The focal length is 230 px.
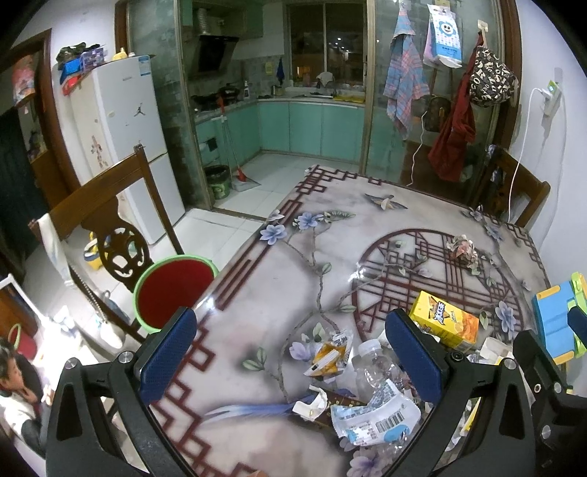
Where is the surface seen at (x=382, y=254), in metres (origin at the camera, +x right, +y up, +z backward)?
(0.193, -0.028, -0.443)

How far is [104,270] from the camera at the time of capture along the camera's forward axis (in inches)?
54.95

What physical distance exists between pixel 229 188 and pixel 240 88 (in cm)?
147.5

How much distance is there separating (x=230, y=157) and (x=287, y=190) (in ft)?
2.403

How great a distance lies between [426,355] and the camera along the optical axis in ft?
0.216

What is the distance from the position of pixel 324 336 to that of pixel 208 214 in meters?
1.751

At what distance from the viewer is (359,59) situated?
6.797 feet

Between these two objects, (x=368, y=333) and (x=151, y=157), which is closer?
(x=368, y=333)

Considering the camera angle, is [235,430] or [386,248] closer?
[235,430]

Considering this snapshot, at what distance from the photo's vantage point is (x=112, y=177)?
0.468 metres

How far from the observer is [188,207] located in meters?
1.965

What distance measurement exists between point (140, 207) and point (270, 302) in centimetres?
152.3

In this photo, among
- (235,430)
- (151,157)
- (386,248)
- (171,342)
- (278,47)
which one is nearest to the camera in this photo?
(171,342)

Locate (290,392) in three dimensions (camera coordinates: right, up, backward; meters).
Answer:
(0.000, -0.207, -0.258)

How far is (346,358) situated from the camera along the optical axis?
275mm

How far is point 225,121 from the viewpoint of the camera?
1712 millimetres

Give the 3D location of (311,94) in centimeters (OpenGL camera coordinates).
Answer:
(29.1, 195.0, -253.0)

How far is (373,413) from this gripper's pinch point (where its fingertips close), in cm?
18.0

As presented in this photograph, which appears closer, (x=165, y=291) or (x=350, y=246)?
(x=350, y=246)

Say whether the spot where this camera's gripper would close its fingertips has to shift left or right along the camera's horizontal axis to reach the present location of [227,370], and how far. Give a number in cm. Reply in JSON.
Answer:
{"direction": "left", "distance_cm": 9.0}

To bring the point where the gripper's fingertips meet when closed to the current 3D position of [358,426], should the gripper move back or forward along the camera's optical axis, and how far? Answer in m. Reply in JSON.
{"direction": "forward", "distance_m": 0.044}

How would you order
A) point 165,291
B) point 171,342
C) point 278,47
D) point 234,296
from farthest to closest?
point 278,47 > point 165,291 > point 234,296 > point 171,342

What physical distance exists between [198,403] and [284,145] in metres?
2.881

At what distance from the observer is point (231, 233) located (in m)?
1.645

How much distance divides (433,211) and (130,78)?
70.66 inches

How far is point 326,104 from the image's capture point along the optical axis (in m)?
2.169

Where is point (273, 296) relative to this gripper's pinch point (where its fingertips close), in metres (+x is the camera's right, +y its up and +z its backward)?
(-0.027, -0.061, -0.249)
